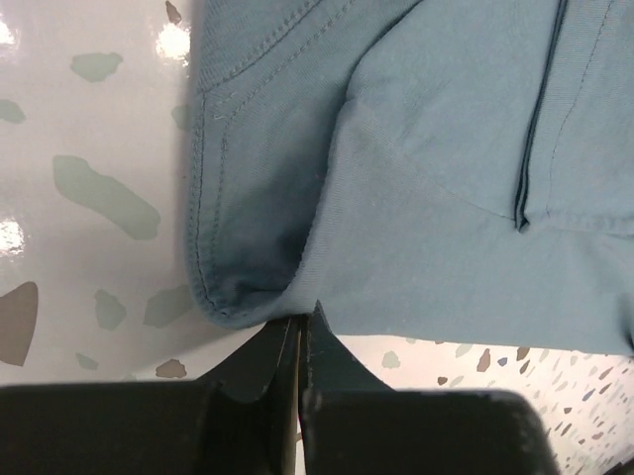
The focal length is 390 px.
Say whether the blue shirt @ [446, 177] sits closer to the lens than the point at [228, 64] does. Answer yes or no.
no

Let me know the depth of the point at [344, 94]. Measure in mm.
126 millimetres

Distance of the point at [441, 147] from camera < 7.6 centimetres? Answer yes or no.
no

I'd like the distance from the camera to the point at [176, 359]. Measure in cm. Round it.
14 centimetres

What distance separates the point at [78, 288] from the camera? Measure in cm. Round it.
11 centimetres

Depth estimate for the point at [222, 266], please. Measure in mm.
130 millimetres

